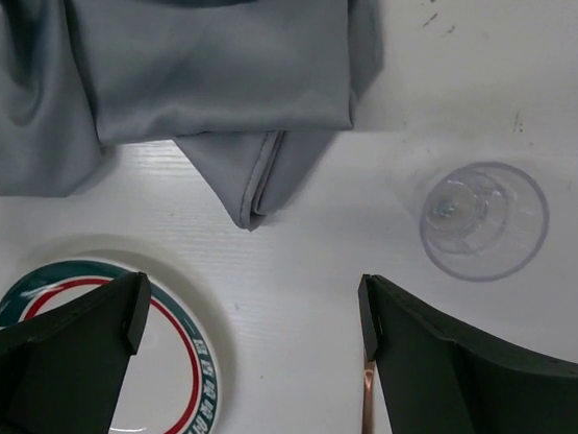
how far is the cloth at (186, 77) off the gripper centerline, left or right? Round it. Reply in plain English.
Best guess: 5 cm to the left.
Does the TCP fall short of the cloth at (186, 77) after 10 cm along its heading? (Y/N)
Y
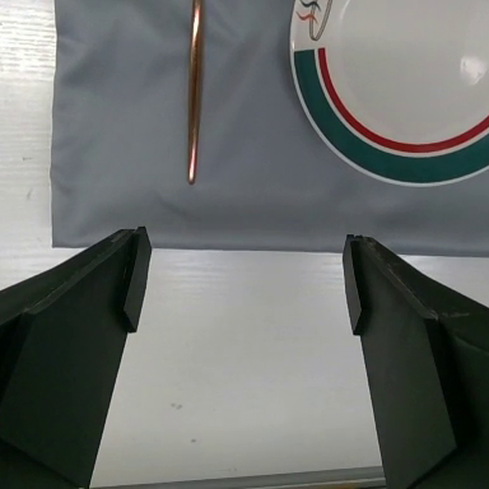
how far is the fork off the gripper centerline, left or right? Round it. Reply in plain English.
Best guess: 4 cm to the left.
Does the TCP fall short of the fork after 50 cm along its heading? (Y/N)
N
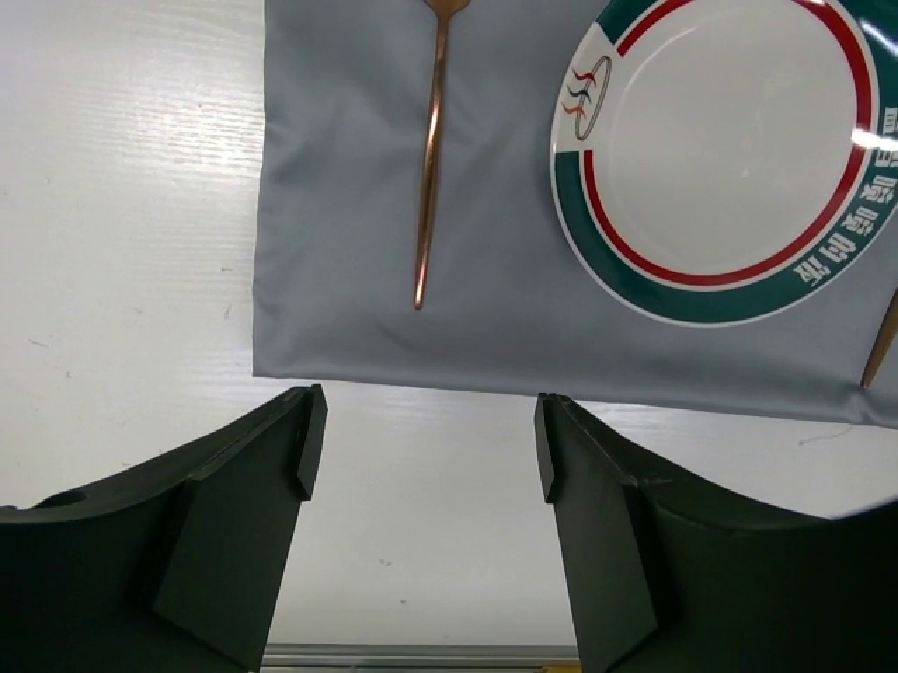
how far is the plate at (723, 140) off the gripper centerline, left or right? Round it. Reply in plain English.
Best guess: 15 cm to the right.
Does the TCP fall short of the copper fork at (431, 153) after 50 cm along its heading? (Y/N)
N
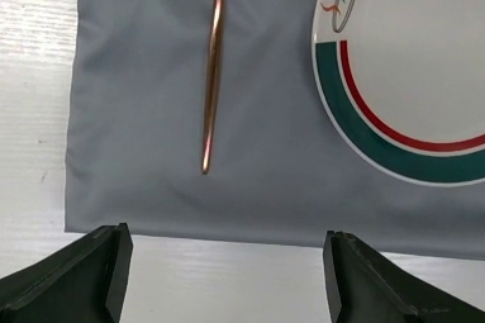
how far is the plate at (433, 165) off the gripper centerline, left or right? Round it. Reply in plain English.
Best guess: 14 cm to the right.
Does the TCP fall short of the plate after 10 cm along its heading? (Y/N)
Y
